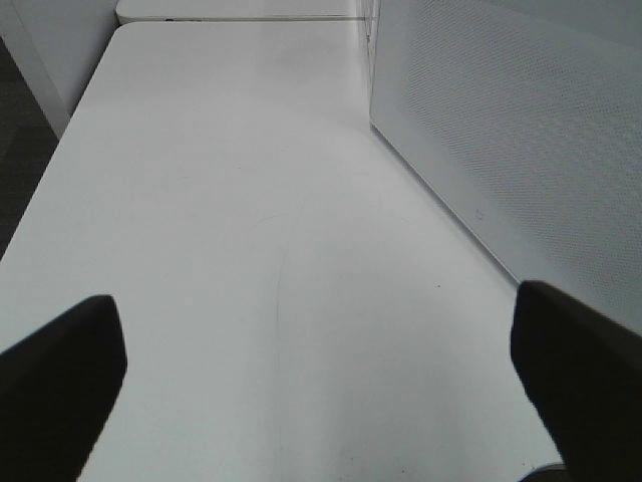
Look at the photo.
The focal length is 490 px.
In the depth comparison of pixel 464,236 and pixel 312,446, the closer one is pixel 312,446.
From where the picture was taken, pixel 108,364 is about 113 millimetres away.
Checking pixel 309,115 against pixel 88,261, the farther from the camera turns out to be pixel 309,115.
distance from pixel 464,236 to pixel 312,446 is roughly 226 millimetres
